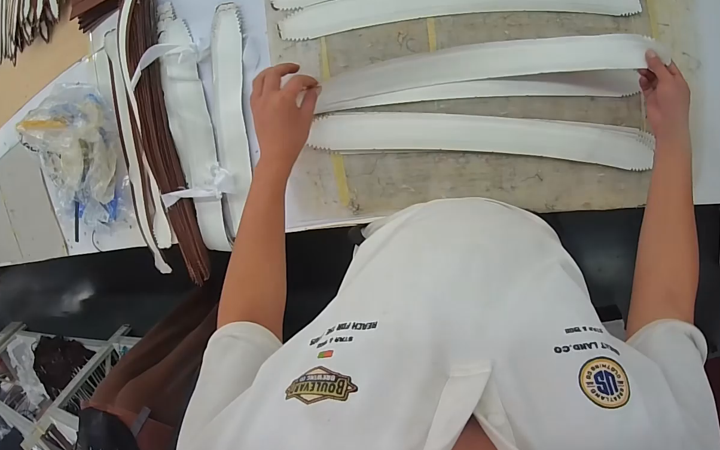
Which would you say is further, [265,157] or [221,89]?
[221,89]

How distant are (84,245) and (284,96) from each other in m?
0.698

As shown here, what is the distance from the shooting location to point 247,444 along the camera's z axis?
0.199 meters

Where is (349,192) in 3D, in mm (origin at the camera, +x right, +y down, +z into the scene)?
(-18, -52, 596)

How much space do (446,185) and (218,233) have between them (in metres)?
0.407

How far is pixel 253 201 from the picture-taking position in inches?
17.98

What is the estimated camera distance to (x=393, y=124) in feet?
1.772

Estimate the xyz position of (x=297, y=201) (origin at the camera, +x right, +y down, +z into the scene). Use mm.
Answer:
(-105, -40, 616)

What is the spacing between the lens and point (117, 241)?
2.352 feet

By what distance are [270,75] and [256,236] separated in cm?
21.3

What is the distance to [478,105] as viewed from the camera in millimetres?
507

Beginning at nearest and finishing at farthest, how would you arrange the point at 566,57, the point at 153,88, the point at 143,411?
the point at 566,57 → the point at 153,88 → the point at 143,411

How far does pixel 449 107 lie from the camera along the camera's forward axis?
1.688 feet

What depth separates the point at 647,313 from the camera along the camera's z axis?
304mm

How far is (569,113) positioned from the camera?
18.92 inches

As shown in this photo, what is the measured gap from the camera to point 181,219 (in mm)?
611

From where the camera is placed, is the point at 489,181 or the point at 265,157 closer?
the point at 265,157

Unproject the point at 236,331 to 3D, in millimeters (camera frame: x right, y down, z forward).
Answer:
(-125, 104, 344)

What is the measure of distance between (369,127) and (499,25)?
25.4 cm

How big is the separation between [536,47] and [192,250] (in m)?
0.658

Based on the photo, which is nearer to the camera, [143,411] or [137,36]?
[137,36]

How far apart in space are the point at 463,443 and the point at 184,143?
1.955 feet

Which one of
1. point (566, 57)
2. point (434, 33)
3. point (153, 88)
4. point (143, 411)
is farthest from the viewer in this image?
point (143, 411)
